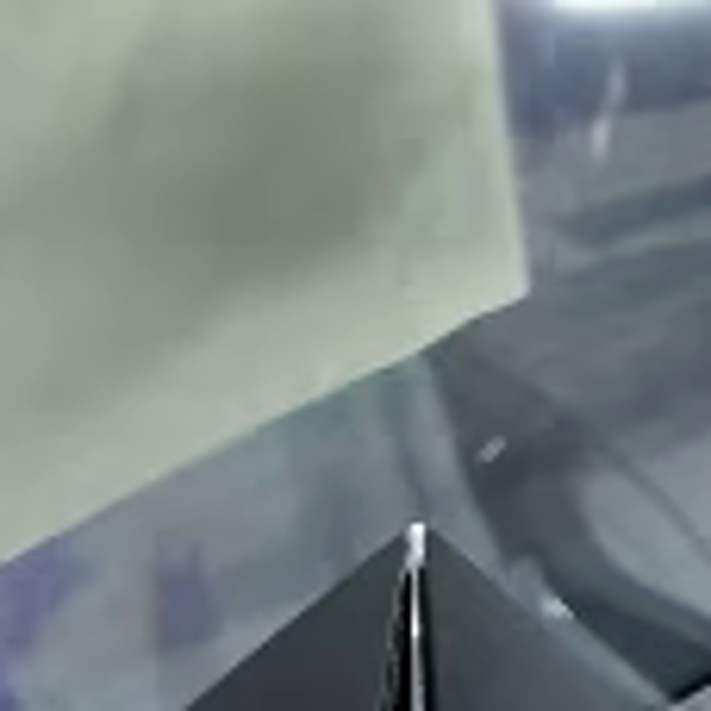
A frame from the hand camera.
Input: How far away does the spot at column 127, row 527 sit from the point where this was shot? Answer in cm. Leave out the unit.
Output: 46.2
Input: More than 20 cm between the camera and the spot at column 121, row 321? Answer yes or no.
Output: Yes
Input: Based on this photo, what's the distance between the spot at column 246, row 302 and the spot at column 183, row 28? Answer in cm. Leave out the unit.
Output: 8.8
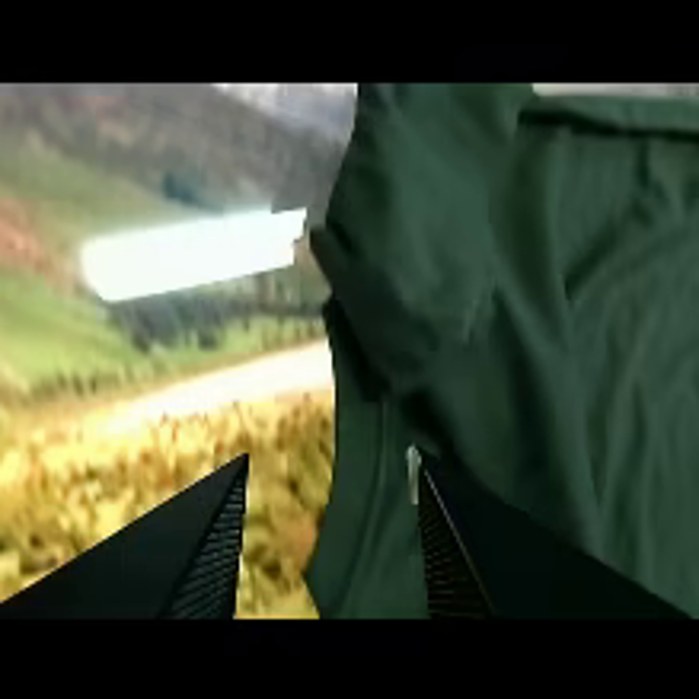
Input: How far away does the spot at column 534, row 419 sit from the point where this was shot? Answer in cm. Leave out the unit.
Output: 42.8
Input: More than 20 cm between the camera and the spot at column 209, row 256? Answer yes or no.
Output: Yes
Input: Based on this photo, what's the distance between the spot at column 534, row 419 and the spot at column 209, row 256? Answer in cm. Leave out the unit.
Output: 19.8
